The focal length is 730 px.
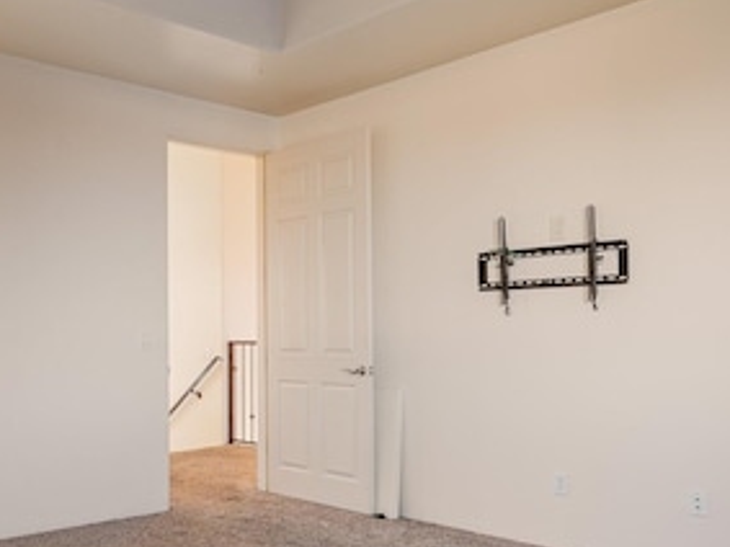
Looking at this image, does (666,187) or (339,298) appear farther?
(339,298)

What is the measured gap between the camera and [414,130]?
4841mm

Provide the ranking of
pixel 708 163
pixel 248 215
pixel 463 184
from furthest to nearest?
pixel 248 215
pixel 463 184
pixel 708 163

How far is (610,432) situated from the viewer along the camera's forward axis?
4002mm

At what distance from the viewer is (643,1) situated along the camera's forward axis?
4047mm

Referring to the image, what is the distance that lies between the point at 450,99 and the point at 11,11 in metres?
2.57

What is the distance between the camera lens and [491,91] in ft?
14.8

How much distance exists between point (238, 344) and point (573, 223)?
4095 millimetres

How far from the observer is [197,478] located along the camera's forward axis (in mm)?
5570

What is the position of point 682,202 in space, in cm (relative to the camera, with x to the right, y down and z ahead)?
(143, -32, 390)

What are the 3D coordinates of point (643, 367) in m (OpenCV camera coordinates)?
(1.30, 0.48, 3.94)

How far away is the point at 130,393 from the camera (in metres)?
4.42

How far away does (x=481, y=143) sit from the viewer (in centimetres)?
455

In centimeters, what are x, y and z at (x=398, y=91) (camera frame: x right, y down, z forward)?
(16, -115, 493)

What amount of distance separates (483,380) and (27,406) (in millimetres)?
2671

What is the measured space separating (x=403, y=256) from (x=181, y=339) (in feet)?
10.6

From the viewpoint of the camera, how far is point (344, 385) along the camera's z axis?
488 centimetres

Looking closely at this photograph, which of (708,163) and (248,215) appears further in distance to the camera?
(248,215)

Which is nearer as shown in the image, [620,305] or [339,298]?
[620,305]

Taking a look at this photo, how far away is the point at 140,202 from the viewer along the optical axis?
4.56 metres

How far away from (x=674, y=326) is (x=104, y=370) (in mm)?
3092

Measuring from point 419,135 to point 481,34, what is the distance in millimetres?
744

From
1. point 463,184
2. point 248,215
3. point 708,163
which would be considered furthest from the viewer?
point 248,215
